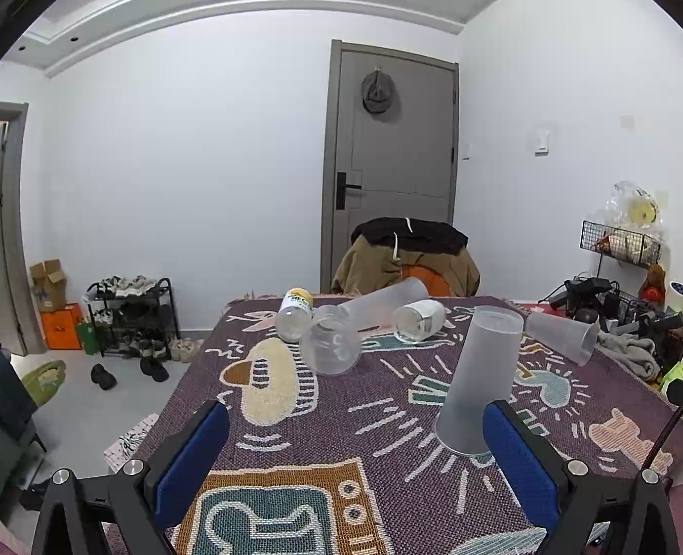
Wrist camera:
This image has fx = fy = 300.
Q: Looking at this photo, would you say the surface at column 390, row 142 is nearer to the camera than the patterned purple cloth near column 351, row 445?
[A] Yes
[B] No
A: B
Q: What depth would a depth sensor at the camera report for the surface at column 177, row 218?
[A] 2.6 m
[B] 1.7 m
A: B
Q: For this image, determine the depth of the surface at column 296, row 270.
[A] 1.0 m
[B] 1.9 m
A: B
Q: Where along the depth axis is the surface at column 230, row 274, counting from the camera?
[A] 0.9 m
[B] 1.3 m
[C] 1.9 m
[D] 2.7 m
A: C
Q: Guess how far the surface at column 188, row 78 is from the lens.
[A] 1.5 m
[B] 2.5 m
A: A
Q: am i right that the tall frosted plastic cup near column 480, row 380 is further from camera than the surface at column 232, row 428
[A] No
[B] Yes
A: A
